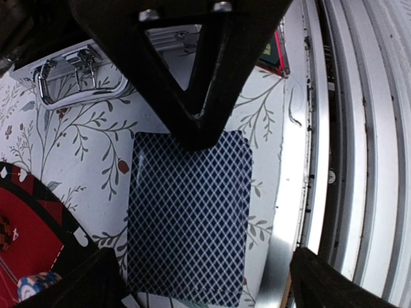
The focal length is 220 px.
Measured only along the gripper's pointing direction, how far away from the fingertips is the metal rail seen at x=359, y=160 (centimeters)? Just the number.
4.1
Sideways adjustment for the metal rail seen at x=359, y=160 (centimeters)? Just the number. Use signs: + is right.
10.0
